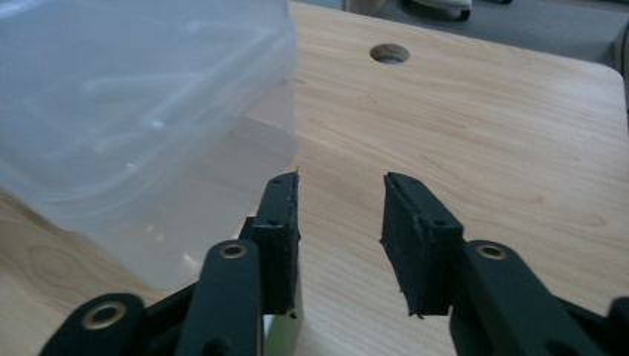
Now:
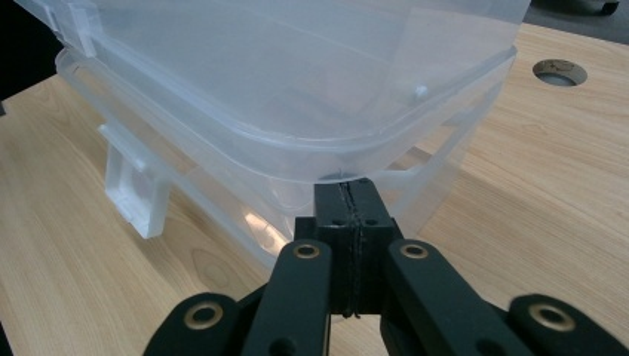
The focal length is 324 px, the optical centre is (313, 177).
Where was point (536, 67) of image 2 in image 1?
[374, 51]
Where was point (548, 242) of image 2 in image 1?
[370, 187]
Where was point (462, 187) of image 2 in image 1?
[304, 153]
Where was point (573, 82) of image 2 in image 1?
[401, 61]
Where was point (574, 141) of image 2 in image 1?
[397, 106]
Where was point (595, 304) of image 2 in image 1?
hidden
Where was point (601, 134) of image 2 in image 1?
[416, 98]
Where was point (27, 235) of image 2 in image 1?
out of view
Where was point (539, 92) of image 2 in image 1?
[373, 70]
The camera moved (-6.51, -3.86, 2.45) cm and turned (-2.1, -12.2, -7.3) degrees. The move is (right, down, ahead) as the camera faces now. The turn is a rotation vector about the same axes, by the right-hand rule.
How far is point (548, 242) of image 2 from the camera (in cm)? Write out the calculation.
In image 1: (370, 187)
Lens distortion: small
Without the rotation = (370, 187) rotated by (2.1, 12.2, 7.3) degrees = (444, 188)
Shift in x = 444 - 548 = -104 px
Pixels from centre = 444 - 313 = 131 px
Depth = (focal length · move right - pixels from centre · move ahead) / shift = (324 · (-6.51) - 131 · 2.45) / (-104) = (-2109.24 - 320.95) / (-104) = -2430.19 / (-104) = 23.4 cm
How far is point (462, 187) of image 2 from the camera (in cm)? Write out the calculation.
In image 1: (304, 153)
Lens distortion: small
Without the rotation = (304, 153) rotated by (2.1, 12.2, 7.3) degrees = (378, 144)
Shift in x = 378 - 462 = -84 px
Pixels from centre = 378 - 313 = 65 px
Depth = (focal length · move right - pixels from centre · move ahead) / shift = (324 · (-6.51) - 65 · 2.45) / (-84) = (-2109.24 - 159.25) / (-84) = -2268.49 / (-84) = 27.0 cm
